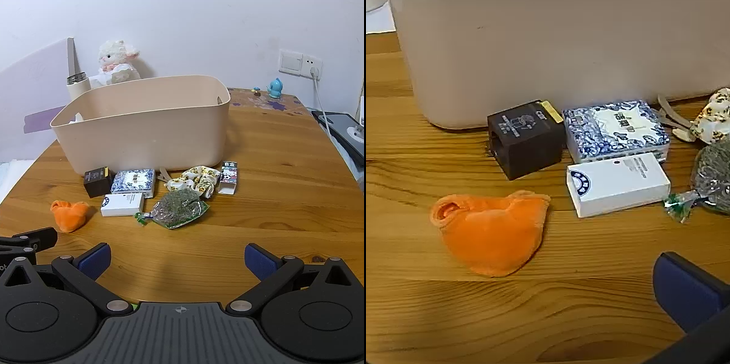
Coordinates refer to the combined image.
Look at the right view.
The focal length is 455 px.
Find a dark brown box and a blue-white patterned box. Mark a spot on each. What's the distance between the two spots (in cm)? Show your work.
Dark brown box: at (524, 139), depth ≈ 28.0 cm
Blue-white patterned box: at (615, 129), depth ≈ 29.5 cm
Gap across the image ≈ 6.2 cm
Depth gap = 29.5 - 28.0 = 1.5 cm
Straight-line distance = sqrt(gap across the image^2 + depth gap^2) = sqrt(6.2^2 + 1.5^2) = 6.4 cm
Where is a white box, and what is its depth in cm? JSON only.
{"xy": [619, 184], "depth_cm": 27.0}
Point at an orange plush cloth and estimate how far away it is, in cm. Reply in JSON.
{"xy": [491, 233], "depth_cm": 23.8}
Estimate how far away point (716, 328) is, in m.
0.075
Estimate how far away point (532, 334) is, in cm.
21.8
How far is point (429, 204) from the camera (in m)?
0.285
